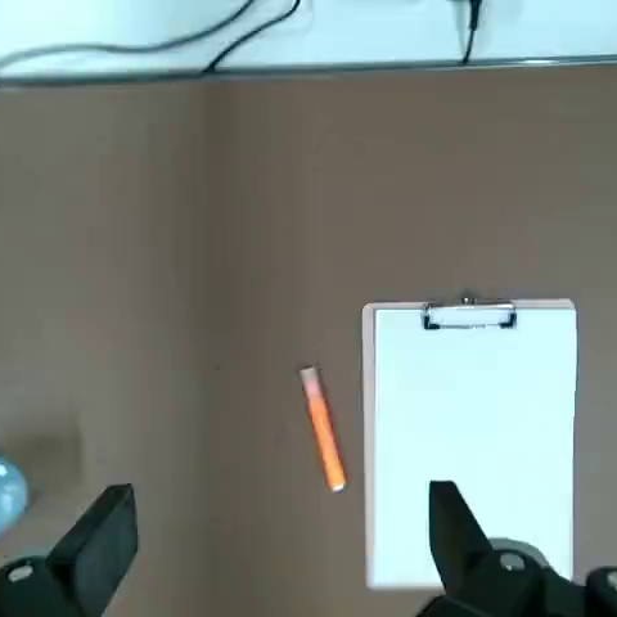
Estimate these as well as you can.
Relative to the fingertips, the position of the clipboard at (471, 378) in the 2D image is higher.
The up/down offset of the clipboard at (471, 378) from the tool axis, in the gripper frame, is 2.3 in down.
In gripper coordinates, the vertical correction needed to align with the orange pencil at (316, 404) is 3.4 in down.
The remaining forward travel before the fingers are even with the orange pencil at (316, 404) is 14.2 in.
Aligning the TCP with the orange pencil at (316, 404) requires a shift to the right.
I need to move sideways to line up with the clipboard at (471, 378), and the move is 6.8 in right.
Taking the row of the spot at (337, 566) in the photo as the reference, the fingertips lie above it.
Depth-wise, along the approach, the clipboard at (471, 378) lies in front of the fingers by 14.3 in.
